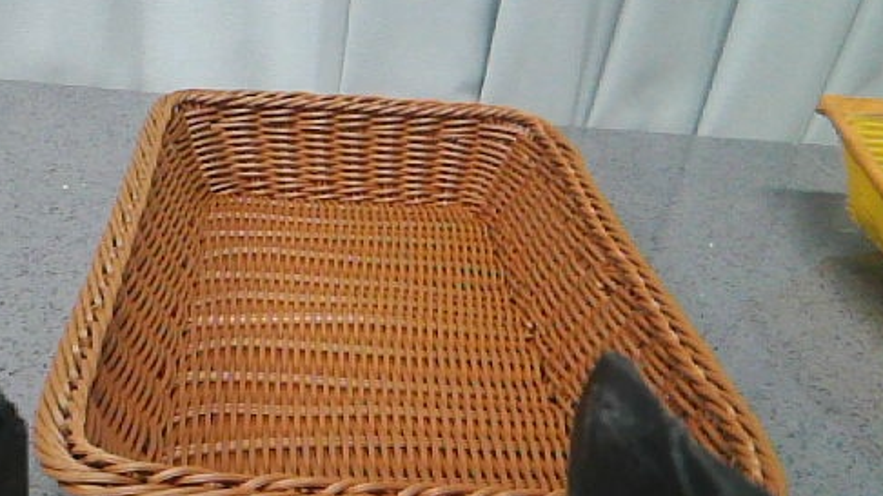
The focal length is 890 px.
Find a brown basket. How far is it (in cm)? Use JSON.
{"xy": [353, 302], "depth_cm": 45.4}
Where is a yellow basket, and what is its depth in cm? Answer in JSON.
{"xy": [867, 122], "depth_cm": 58.1}
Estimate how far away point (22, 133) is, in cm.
62.2
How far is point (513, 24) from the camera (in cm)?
68.2
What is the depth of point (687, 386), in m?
0.336
